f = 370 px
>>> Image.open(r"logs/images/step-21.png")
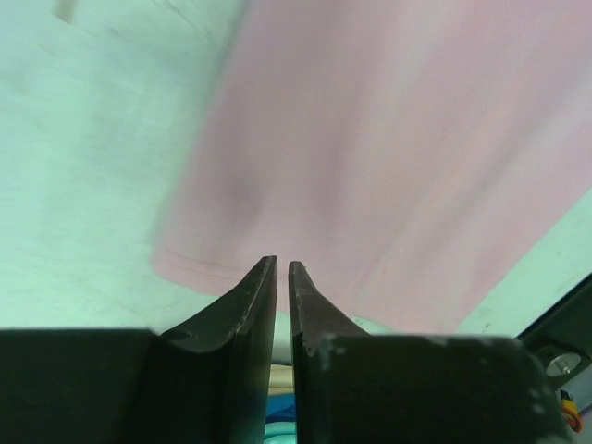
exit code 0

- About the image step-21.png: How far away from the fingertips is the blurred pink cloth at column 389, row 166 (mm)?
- 81mm
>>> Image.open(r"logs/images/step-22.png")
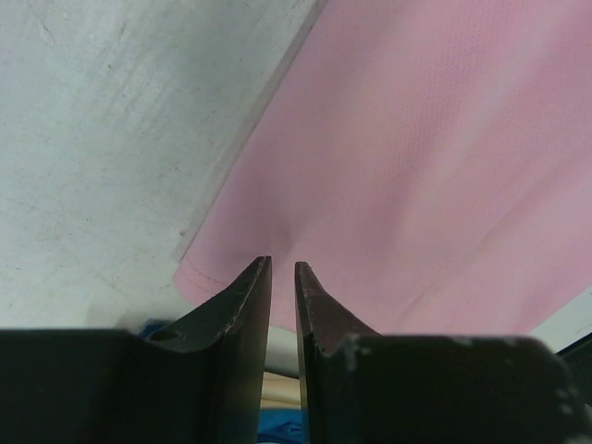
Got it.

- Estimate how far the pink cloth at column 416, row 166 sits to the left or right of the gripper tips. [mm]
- right by 58mm
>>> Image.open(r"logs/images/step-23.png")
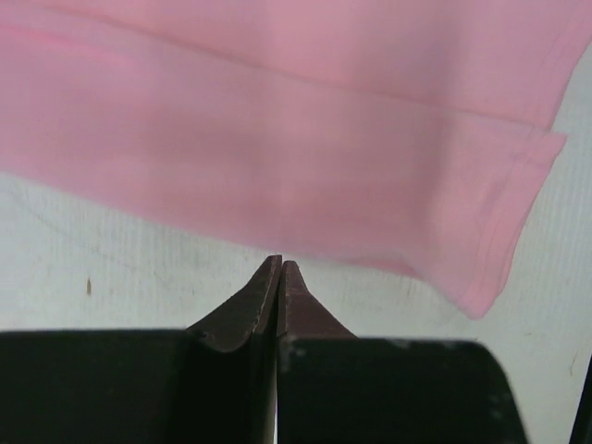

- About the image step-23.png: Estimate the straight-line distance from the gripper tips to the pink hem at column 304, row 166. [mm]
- 98mm
